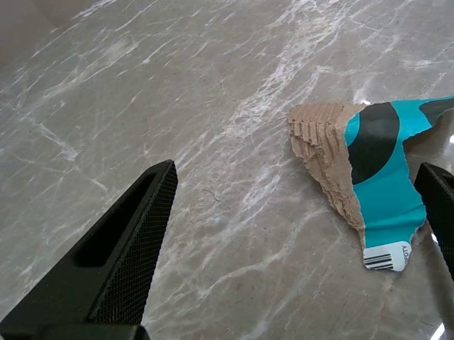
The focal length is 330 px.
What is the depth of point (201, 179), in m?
0.181
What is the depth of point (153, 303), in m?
0.149
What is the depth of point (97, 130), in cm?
23.9
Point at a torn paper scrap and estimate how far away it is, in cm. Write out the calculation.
Pixel: (348, 137)
Edge pixels: (375, 103), (386, 268)
Apparent size = √((386 - 375)² + (268 - 103)²) = 165 px
True size ≈ 6.2 cm
Distance from the camera = focal length × true size / apparent size = 330 × 6.2 / 165 = 12.4 cm
